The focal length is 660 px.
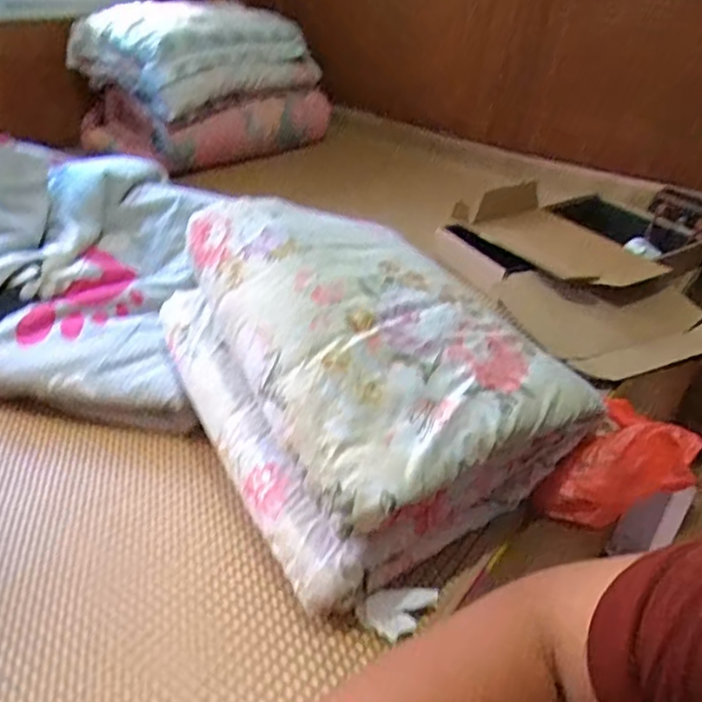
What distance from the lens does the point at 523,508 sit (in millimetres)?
899

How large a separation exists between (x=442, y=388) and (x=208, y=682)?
16.21 inches

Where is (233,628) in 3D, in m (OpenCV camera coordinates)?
(-0.134, 0.316, 0.746)

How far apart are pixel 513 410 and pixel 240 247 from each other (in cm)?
40.1

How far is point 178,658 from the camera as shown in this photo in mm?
713

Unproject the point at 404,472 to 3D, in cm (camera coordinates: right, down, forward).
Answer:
(5.8, 13.1, 70.7)

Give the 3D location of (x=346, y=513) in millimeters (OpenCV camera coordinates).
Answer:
(-5, 172, 692)

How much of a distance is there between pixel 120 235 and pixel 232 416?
1.982 ft

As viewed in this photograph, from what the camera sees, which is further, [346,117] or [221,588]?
[346,117]

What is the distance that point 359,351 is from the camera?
0.766 meters

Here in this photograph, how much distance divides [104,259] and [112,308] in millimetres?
135

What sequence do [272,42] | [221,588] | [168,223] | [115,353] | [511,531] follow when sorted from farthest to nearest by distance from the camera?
[272,42] → [168,223] → [115,353] → [511,531] → [221,588]

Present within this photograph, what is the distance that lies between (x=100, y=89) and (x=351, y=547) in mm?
1574

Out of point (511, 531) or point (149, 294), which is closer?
point (511, 531)

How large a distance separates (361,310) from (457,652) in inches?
20.26

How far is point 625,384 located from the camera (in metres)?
1.249

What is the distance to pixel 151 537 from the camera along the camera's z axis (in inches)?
33.22

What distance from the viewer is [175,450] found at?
97.3cm

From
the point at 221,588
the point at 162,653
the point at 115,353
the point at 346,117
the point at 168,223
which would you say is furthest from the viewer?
the point at 346,117

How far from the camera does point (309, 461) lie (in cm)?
72.8

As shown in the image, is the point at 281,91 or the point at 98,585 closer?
the point at 98,585

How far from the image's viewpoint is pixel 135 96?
1.721 m

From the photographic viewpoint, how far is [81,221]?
1.201 m
